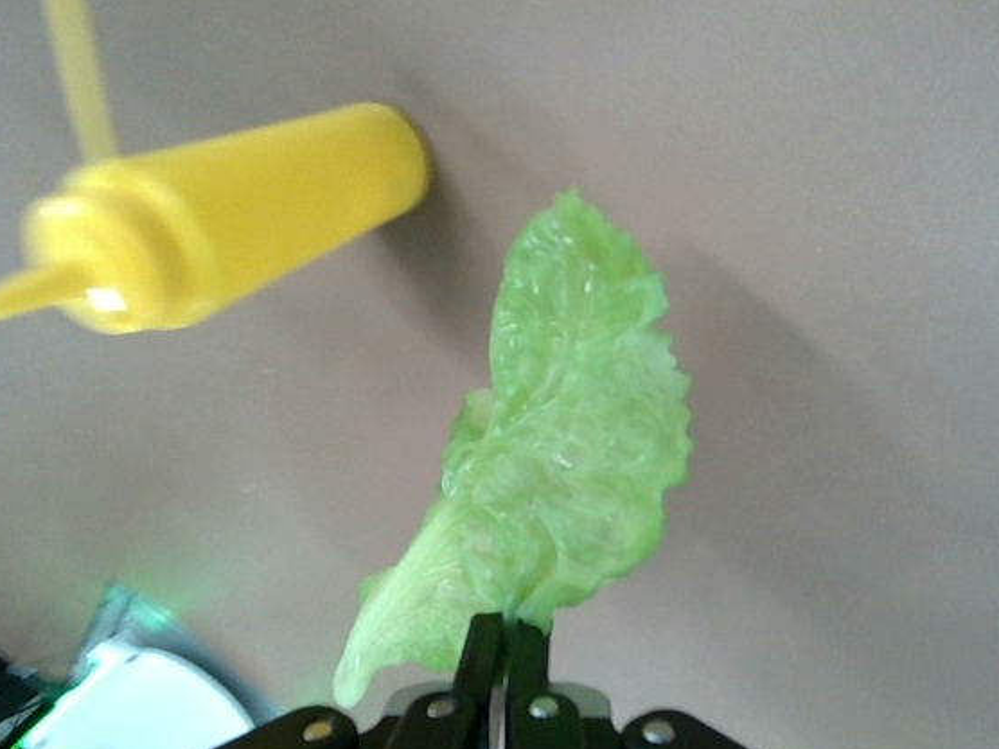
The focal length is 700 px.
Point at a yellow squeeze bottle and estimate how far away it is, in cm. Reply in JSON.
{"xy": [153, 239], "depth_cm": 17.5}
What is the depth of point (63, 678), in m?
0.57
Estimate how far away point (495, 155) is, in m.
0.27
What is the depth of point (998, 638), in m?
0.30
